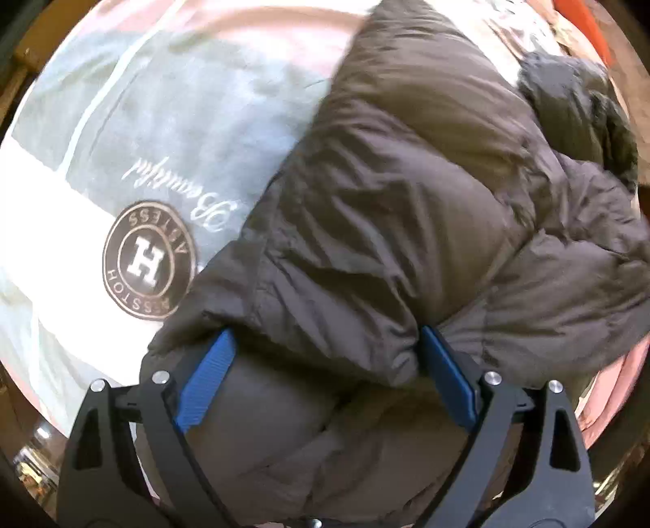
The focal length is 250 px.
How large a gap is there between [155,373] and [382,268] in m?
0.087

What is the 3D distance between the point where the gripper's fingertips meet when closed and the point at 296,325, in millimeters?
47

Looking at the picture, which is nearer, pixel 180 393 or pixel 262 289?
pixel 180 393

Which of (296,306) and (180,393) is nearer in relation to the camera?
(180,393)

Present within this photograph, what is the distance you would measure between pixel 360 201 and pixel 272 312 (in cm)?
5.2

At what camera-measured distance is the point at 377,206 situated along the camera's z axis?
0.090 metres

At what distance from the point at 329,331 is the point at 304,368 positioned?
0.029m

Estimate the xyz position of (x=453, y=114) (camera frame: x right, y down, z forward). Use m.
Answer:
(0.058, -0.066, 0.085)

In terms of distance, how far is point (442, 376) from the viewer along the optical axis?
0.257 feet

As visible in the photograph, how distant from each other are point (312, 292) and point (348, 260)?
0.017 meters

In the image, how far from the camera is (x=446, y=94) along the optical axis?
8.4 cm

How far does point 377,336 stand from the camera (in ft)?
0.289

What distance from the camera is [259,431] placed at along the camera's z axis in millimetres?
95

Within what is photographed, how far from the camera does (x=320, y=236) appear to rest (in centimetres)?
9.3

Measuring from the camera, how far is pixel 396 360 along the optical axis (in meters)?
0.090

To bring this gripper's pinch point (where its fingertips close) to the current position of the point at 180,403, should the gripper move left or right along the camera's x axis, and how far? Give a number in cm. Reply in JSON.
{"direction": "left", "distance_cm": 4.3}

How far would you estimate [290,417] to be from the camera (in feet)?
0.324

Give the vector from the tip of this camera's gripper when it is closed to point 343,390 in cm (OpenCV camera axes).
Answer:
(1.0, 2.5, -2.4)

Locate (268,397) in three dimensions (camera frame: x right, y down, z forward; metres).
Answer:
(-0.024, 0.059, 0.098)

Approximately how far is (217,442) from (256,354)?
5.3 cm

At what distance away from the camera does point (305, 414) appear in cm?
10.1

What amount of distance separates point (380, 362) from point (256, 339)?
4.9 centimetres

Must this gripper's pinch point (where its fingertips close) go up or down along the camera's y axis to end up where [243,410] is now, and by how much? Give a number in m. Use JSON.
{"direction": "down", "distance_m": 0.031}

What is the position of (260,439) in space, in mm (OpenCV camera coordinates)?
(-29, 83, 95)
